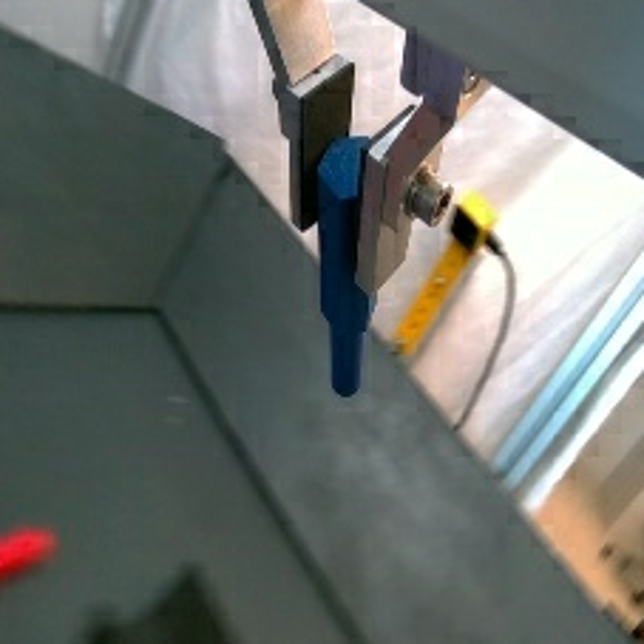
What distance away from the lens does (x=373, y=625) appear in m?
0.438

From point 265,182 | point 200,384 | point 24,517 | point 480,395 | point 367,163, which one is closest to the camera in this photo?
point 367,163

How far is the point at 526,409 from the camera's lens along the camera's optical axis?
55.7 cm

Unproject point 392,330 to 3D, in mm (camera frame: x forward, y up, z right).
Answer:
(625, -9, 99)

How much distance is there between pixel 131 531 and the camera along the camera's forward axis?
14.43 inches

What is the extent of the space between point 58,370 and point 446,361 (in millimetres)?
462

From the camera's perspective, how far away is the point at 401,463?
19.78 inches

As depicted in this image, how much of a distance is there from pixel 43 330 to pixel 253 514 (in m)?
0.258

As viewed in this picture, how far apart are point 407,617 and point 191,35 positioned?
2.537 feet

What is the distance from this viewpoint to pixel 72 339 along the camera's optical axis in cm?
46.4

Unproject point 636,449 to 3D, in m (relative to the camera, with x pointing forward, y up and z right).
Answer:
(3.093, -0.671, 2.201)

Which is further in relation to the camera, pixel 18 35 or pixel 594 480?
pixel 594 480

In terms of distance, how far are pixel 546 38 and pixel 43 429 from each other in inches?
16.80

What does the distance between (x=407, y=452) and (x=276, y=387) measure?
0.164m

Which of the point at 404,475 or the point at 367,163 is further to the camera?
the point at 404,475

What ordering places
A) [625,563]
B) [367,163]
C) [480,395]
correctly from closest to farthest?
[367,163], [480,395], [625,563]

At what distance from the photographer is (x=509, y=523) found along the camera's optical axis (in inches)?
18.86

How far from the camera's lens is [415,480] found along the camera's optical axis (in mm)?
495

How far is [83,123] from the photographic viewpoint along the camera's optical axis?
1.596 feet

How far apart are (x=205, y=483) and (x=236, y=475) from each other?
43 millimetres

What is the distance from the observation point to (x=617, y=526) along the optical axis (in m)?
3.147

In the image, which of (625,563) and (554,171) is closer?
(554,171)

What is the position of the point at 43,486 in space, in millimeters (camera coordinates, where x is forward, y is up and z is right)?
(344, -97, -219)
